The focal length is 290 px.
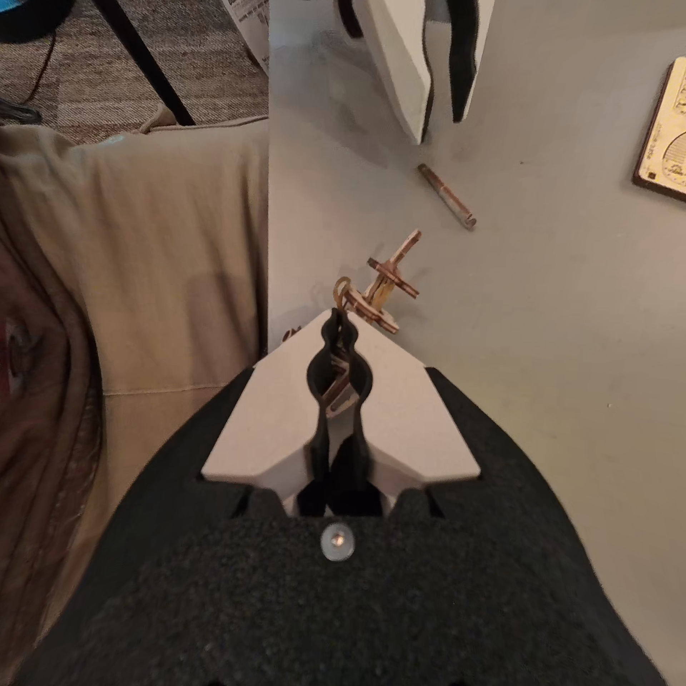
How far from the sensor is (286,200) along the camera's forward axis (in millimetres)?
190

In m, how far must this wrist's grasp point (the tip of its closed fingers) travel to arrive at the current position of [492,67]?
0.20

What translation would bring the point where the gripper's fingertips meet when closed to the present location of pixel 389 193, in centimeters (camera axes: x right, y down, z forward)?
(3.1, -8.2, 3.6)

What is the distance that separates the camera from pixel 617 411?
171 mm

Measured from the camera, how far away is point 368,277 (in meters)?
0.18

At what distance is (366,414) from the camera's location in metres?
0.08

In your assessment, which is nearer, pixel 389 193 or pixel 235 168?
pixel 389 193

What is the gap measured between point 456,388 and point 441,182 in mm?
153

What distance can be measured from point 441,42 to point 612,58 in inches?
4.46

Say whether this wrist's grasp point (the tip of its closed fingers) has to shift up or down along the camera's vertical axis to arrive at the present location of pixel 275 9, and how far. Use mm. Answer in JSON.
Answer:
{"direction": "up", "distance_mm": 219}

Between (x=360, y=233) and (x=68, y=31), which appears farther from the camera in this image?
(x=68, y=31)

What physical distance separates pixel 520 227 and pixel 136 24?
4.756ft

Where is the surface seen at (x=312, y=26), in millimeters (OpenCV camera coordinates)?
(-21, -220, 200)

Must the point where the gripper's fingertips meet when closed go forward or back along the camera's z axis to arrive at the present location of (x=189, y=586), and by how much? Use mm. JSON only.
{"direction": "back", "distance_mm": 108}

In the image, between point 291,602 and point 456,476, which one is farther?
point 456,476

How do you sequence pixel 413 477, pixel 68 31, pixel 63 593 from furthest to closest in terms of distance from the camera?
pixel 68 31 → pixel 63 593 → pixel 413 477

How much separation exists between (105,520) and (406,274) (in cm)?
29.7

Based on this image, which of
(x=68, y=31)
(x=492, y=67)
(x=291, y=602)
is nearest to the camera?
(x=291, y=602)

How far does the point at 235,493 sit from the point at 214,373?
0.674 feet

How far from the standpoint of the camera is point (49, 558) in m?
0.22

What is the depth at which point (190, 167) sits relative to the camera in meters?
0.26

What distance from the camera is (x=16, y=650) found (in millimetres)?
208

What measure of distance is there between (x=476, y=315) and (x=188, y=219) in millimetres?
245

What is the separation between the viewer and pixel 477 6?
127 mm

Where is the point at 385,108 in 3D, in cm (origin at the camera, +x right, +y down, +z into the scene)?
(2.8, -15.8, 19.4)

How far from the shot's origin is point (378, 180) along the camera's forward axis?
0.621 feet

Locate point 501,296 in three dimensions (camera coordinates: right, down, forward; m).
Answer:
(0.099, -0.029, 0.180)
